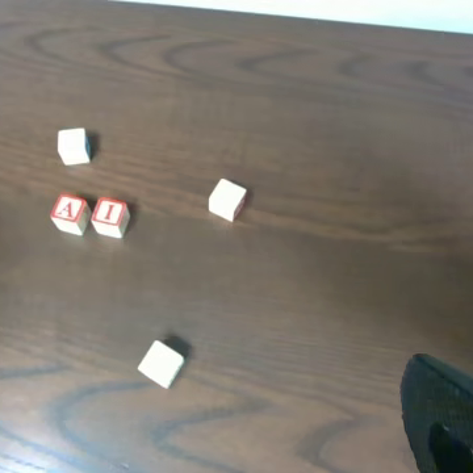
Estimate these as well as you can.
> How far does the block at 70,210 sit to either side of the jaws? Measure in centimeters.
Close to 12.8 centimeters to the left.
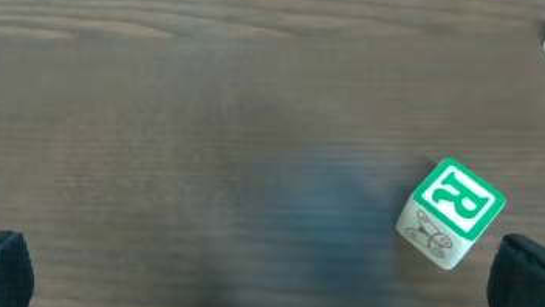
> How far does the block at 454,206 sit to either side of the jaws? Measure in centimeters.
Close to 8.2 centimeters to the right.
